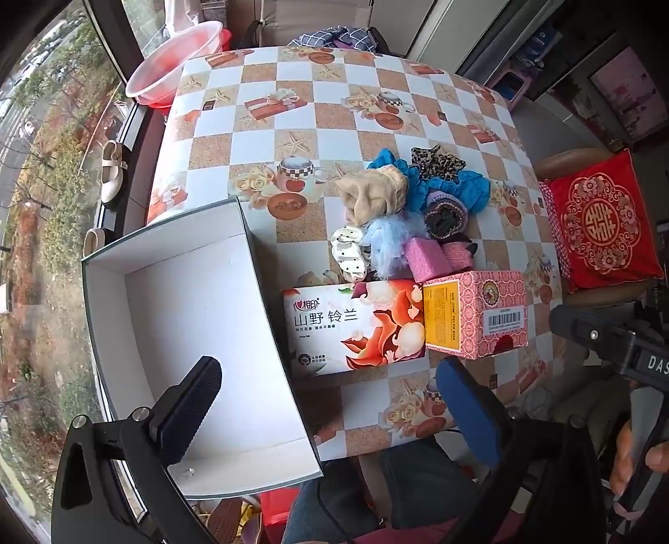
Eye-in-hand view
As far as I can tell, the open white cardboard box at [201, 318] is 29.4 centimetres from the camera.
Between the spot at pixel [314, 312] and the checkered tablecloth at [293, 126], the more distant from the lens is the checkered tablecloth at [293, 126].
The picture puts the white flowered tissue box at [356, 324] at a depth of 25.9 centimetres.
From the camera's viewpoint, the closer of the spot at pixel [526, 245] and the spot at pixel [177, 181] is the spot at pixel [177, 181].
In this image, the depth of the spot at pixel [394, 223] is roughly 26.0 centimetres.
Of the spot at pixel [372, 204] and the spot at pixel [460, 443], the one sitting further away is the spot at pixel [460, 443].
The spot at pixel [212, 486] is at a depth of 19.7 centimetres.
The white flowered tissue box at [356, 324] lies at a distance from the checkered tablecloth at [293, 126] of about 31.4 centimetres.
